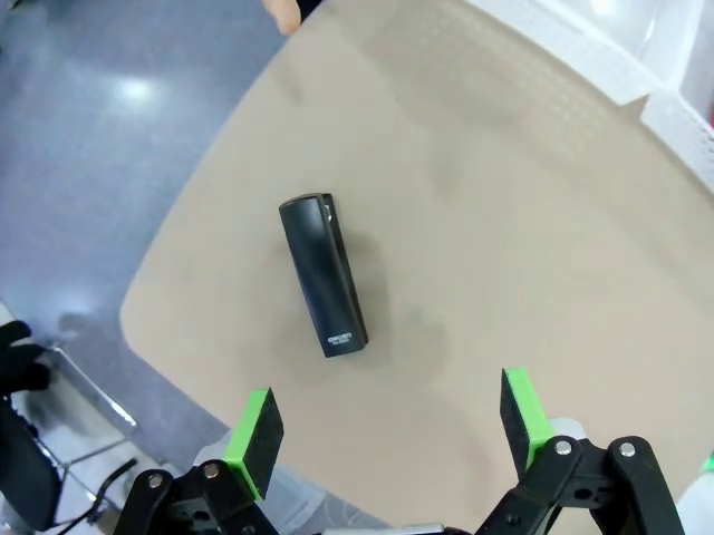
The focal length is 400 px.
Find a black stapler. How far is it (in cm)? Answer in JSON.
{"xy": [308, 216], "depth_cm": 24.9}
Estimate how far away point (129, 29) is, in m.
1.251
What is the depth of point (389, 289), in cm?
30.8
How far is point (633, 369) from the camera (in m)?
0.296
